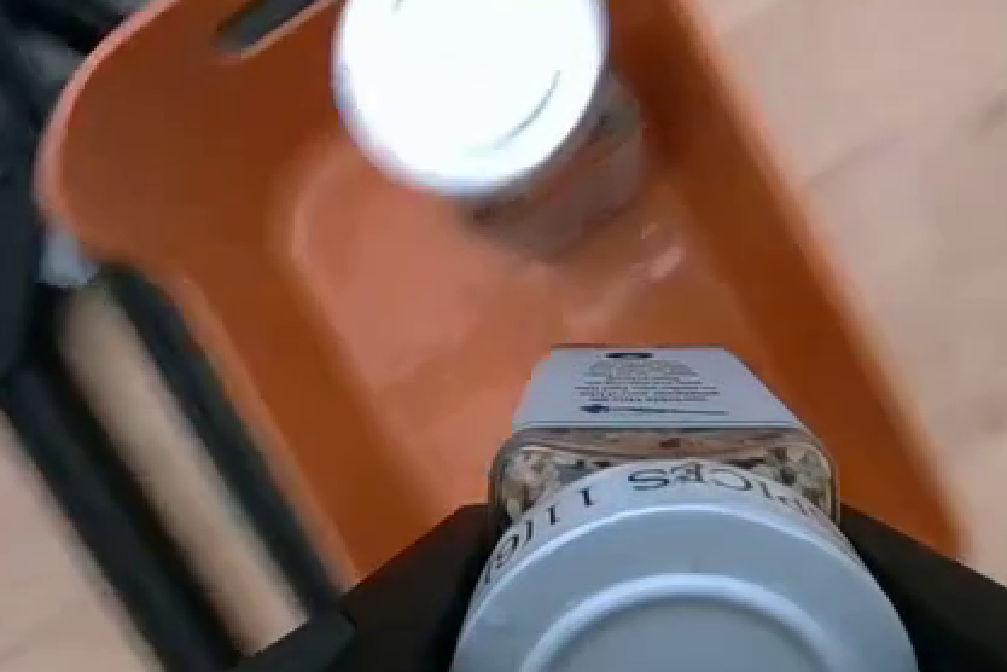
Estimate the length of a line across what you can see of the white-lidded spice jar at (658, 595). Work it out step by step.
Actual size ≈ 3.6 cm
Edges: (472, 595), (885, 595)
Size in the image = 885 − 472 = 413 px
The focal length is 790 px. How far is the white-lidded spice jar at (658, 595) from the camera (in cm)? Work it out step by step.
Distance = focal length × actual size / size in the image = 790 × 3.6 / 413 = 6.9 cm
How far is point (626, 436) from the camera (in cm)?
8.9
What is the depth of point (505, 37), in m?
0.13
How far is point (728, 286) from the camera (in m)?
0.23
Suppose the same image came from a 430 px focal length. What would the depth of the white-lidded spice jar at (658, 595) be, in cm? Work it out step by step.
Distance = focal length × actual size / size in the image = 430 × 3.6 / 413 = 3.7 cm
